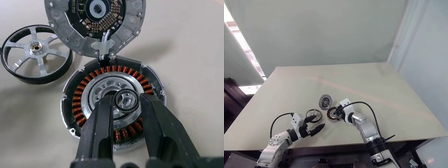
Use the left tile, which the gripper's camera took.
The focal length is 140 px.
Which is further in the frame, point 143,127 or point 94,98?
point 94,98

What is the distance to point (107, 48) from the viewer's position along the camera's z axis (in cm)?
14.4

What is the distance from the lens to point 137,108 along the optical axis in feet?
0.366

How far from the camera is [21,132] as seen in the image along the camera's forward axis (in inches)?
5.67

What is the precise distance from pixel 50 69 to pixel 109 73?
3.60 inches

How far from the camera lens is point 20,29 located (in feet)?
0.597

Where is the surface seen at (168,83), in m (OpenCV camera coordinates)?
(0.068, 0.000, 0.158)

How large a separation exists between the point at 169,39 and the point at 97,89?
132 mm

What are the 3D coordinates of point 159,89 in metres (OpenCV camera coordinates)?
(0.046, 0.006, 0.127)

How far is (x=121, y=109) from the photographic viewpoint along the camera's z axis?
4.12 inches

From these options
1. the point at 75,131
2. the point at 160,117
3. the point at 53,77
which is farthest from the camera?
the point at 53,77

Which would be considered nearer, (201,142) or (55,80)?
(201,142)

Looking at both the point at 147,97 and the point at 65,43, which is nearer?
the point at 147,97

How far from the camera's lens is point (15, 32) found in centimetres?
17.9

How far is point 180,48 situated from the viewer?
0.183 m

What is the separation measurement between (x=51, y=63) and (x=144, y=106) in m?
0.153

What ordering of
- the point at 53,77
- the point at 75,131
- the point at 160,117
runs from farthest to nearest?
1. the point at 53,77
2. the point at 75,131
3. the point at 160,117

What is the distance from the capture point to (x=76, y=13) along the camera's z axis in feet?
0.424

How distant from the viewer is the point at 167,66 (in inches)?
6.71

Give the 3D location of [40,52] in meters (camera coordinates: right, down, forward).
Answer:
(-0.086, -0.038, 0.171)

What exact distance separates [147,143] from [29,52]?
169 millimetres

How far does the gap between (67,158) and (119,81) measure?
87 millimetres

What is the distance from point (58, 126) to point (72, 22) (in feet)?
0.347
